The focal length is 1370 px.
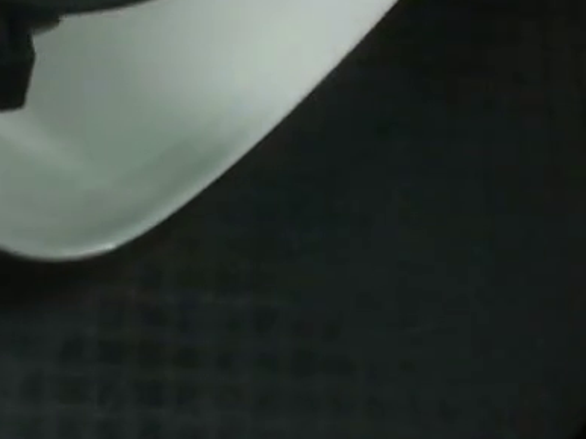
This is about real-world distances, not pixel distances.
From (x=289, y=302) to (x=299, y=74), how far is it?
0.199 feet

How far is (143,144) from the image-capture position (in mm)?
354

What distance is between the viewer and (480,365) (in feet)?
1.254

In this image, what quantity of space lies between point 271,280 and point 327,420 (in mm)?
40

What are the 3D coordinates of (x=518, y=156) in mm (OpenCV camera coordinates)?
(65, -18, 408)

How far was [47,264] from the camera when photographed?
350mm

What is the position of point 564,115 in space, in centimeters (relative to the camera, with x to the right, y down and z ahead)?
(7.9, -3.0, 41.8)

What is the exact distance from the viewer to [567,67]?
0.424m

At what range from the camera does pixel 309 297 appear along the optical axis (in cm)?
37.2

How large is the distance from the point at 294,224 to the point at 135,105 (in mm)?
55

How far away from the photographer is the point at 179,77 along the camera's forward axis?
1.206 feet

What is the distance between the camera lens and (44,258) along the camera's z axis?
1.084 feet

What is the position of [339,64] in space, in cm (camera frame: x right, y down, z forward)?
(1.3, -4.4, 39.8)

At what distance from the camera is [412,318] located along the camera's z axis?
38.0 centimetres

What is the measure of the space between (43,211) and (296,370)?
80 mm

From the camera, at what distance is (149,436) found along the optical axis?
0.344 m
